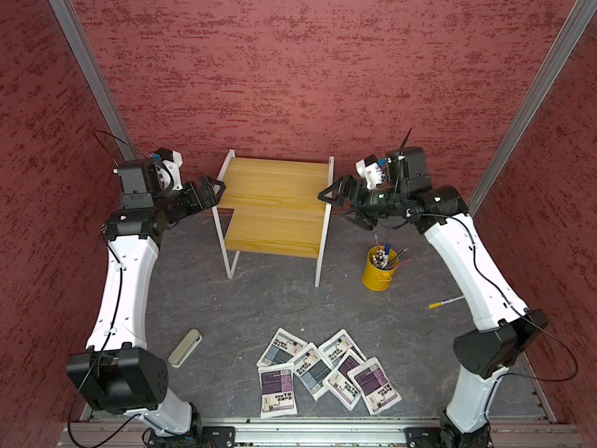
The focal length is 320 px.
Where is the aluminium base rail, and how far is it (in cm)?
(356, 444), 76.6 cm
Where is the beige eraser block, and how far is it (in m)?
(188, 346), 0.872 m
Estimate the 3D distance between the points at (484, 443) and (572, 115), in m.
0.824
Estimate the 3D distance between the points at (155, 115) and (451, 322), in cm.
108.2
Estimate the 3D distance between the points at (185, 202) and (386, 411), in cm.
69.4
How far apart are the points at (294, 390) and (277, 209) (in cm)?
46.2
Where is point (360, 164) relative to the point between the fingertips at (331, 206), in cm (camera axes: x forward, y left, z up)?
-3.0, -6.2, 8.8
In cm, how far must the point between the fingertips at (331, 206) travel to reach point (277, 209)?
13.9
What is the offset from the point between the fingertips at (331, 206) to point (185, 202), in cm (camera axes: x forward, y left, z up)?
-8.0, 31.1, -0.4
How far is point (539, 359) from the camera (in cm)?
89.5
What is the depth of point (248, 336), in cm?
92.7
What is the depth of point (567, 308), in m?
0.802
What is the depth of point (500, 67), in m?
0.851
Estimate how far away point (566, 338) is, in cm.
80.3
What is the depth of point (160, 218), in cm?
56.6
